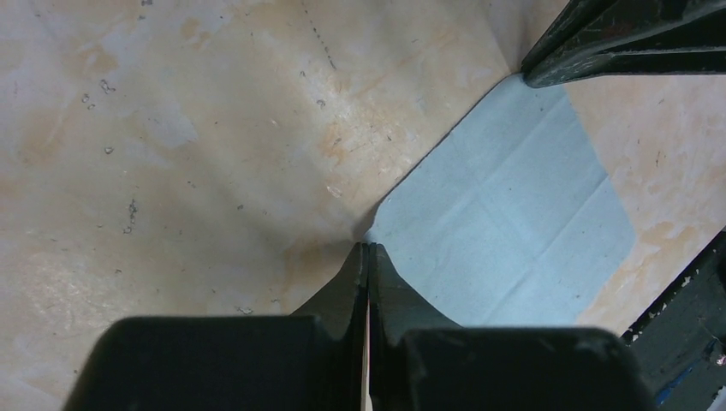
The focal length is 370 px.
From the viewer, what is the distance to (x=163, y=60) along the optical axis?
116 mm

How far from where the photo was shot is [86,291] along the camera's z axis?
120 millimetres

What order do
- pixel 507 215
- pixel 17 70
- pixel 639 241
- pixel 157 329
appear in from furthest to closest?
pixel 639 241
pixel 507 215
pixel 17 70
pixel 157 329

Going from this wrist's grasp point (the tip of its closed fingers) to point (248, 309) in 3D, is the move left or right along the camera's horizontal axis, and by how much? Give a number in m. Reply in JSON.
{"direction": "left", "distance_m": 0.046}

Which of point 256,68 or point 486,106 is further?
point 486,106

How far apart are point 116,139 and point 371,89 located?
8.8cm

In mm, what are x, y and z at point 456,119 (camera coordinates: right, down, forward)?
(38, -37, 159)

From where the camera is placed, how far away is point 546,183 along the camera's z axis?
0.185 m

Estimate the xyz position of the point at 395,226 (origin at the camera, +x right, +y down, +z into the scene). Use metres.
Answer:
(0.011, 0.009, 0.158)

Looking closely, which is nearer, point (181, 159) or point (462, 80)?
point (181, 159)

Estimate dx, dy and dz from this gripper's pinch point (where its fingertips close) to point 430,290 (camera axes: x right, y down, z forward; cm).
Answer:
(2.8, 2.0, 2.2)

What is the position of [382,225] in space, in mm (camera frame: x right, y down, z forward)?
(6, 8, 156)

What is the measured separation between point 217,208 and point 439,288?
0.342 ft

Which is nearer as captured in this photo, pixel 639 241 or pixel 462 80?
pixel 462 80

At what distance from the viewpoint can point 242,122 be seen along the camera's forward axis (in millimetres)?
128

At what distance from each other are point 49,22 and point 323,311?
0.370 feet

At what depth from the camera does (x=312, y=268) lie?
0.148 metres

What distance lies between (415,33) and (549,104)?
0.077 metres

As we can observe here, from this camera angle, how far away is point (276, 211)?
0.138m

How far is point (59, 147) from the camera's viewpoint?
11.0 centimetres

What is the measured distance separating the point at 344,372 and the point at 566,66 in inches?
5.50

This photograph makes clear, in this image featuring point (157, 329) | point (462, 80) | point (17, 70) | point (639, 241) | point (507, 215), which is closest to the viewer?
point (157, 329)

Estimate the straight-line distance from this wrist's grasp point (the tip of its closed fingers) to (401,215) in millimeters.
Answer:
22

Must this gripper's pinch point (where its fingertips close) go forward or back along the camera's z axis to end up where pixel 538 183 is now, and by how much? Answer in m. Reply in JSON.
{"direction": "forward", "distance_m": 0.034}

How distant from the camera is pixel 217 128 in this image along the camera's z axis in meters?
0.125

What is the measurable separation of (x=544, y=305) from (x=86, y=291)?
0.681 feet

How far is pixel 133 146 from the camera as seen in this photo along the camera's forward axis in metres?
0.117
